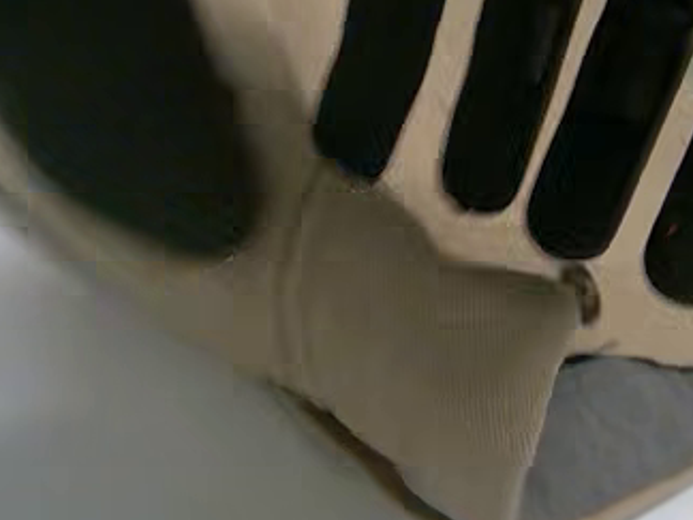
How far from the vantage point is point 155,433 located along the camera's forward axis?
0.145 metres

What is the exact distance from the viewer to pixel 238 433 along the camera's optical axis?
6.07 inches

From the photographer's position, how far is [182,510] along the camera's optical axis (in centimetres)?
13.8

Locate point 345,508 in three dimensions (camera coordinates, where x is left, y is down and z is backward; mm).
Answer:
(0, 46, -156)

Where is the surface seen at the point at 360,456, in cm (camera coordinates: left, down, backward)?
(-0.3, 3.9, -16.7)

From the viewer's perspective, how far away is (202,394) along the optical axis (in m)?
0.156

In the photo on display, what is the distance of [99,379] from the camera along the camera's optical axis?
0.146 m

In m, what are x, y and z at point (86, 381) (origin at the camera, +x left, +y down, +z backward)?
(0.043, 0.020, -0.144)

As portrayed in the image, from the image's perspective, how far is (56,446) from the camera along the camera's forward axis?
5.29 inches

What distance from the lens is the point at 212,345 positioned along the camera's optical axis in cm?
16.5

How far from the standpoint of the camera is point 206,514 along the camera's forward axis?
0.140 m

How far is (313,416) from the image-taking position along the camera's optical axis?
166mm

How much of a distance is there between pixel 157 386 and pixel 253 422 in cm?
1.9
